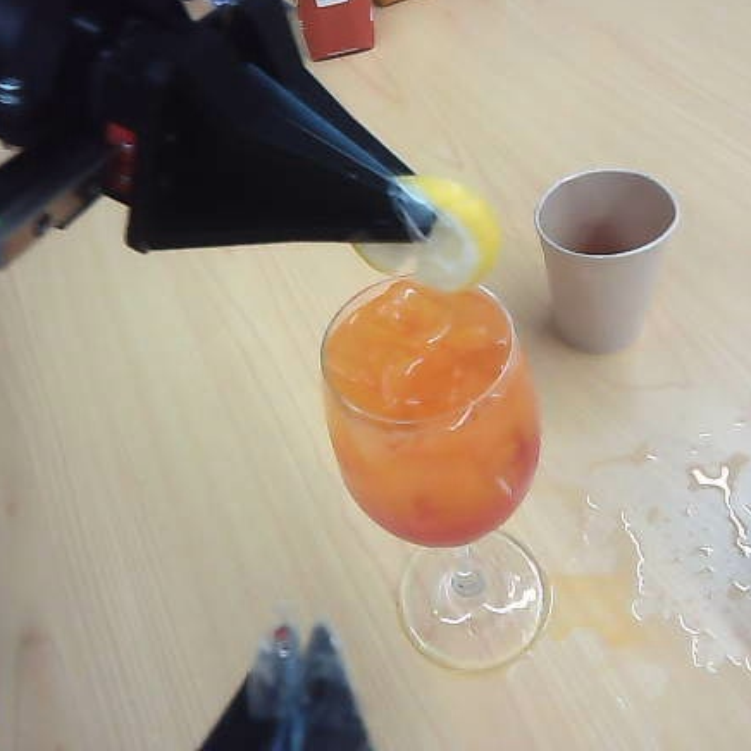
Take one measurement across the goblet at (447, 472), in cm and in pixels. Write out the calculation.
True size ≈ 6.8 cm
Edges: (344, 481), (537, 466)
Size in pixels = sqrt((537 - 344)^2 + (481 - 466)^2) = 194 px
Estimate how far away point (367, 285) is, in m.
0.567
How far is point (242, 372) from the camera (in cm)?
53.2
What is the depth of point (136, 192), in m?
0.210
